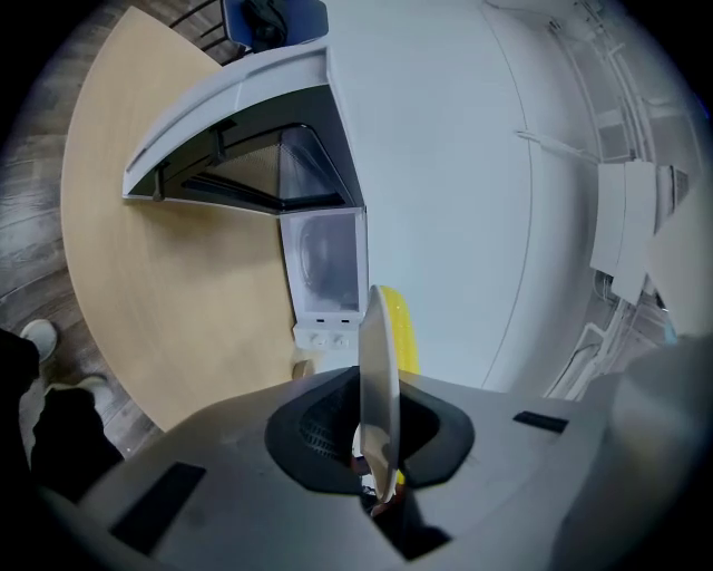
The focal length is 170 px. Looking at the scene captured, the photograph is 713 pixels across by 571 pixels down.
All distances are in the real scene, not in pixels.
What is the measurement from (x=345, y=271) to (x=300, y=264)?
0.12m

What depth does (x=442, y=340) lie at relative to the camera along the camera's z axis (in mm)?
1083

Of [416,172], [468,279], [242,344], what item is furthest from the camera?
[468,279]

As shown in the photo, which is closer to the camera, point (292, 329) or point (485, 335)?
point (292, 329)

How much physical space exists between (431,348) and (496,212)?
97.7 cm

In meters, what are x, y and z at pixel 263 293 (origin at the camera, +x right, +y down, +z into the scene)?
(-0.213, 0.021, 0.347)

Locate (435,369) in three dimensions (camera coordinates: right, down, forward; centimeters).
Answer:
(61.0, 68.0, 119.1)

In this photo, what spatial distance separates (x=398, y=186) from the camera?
2.497 ft

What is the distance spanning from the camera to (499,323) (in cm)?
101.1

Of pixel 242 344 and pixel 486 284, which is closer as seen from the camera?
pixel 242 344

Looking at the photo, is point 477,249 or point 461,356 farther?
point 461,356

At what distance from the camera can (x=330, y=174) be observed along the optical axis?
0.560 feet

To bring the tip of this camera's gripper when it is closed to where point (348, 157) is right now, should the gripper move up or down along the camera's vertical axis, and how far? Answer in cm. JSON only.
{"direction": "up", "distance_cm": 17.4}

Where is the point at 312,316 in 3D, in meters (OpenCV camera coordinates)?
(-0.130, 0.090, 0.462)

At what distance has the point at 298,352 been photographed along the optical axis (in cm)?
49.7

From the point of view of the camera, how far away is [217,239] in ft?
0.72

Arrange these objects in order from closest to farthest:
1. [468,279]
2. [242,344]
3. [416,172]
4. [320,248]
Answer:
[242,344], [320,248], [416,172], [468,279]

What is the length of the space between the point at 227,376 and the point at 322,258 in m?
0.34

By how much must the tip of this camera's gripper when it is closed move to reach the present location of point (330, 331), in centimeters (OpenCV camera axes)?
(-8.4, 7.5, 33.2)

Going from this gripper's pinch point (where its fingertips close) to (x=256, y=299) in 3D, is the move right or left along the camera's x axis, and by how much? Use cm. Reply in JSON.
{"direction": "left", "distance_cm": 22.2}

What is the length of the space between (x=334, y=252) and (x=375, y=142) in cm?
68.5

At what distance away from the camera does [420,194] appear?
0.77m

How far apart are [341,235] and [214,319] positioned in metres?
0.33

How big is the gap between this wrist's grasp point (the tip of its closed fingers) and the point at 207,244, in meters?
0.28

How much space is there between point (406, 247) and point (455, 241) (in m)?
0.28

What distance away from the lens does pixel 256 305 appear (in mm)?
322

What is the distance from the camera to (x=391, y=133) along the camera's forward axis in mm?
660
